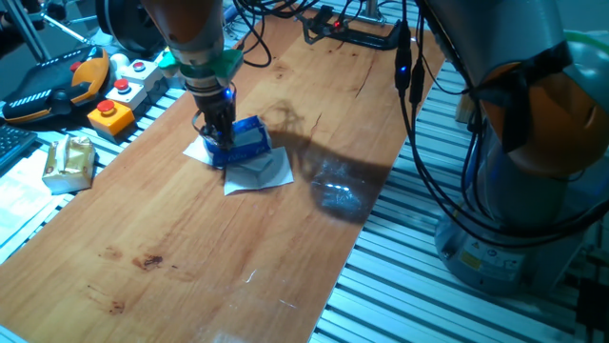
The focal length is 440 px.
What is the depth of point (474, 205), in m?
0.697
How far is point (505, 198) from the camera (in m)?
0.662
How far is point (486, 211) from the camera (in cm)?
67.8
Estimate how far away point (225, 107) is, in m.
0.889
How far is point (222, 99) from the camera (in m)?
0.873
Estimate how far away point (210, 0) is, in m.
0.711
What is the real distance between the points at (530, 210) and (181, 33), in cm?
61.7
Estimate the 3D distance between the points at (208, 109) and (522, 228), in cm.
60.4
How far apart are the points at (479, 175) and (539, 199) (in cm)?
9.2
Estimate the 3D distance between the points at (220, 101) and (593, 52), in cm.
62.1
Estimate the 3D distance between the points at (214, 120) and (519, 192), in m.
0.581
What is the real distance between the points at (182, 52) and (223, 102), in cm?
14.1
